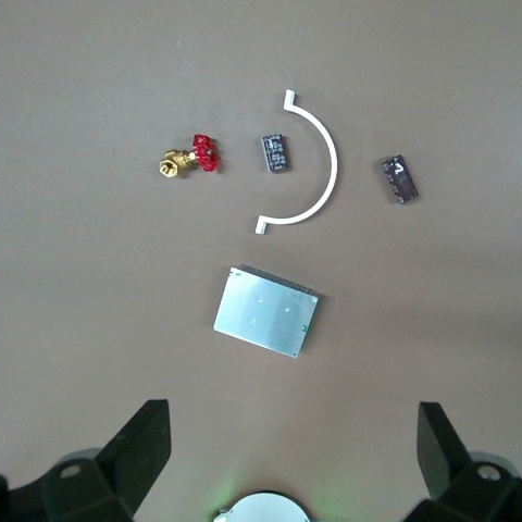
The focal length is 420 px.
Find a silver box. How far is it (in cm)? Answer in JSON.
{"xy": [266, 310], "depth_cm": 60.4}
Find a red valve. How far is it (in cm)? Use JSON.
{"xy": [203, 147], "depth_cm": 55.6}
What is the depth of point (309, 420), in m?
0.67
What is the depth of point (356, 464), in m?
0.68
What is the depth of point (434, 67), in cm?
56.0
